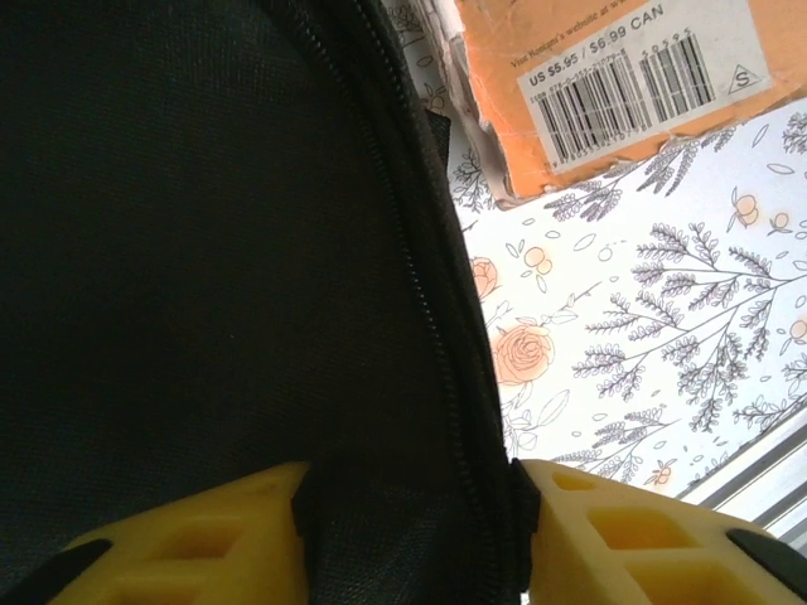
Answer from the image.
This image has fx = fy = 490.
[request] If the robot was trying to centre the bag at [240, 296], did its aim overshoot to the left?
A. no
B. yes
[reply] A. no
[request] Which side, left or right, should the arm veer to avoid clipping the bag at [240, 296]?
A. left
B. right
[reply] B. right
